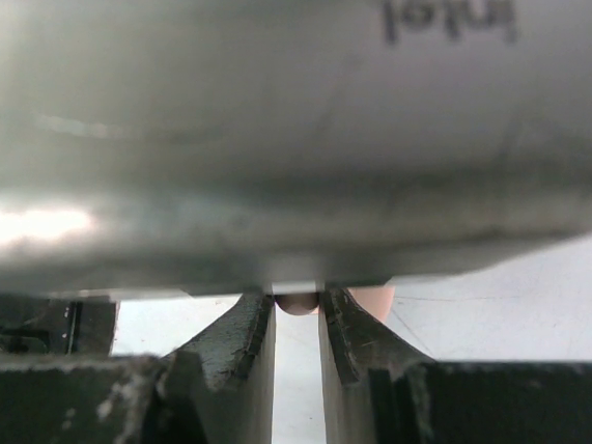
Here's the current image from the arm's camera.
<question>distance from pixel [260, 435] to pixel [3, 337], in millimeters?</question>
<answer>318 mm.</answer>
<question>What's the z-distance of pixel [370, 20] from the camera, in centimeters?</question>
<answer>3.9 cm.</answer>
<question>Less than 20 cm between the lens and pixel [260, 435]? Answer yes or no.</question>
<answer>Yes.</answer>
